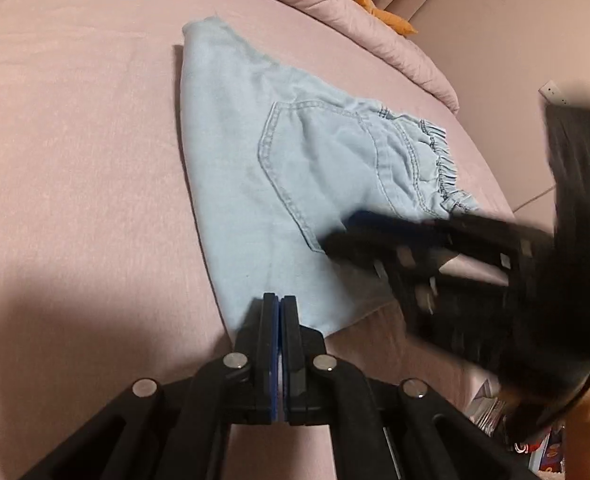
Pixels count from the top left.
camera depth of the spot at pixel [42, 161] (centimetres) = 8.6
the spot at pixel [157, 72] depth estimate (centimetres) = 15.1
measured depth of the spot at pixel [458, 71] (centimetres) = 106.2
the spot at pixel [359, 51] camera distance (centimetres) = 49.7
measured depth of the spot at pixel [204, 350] (centimetres) = 9.8
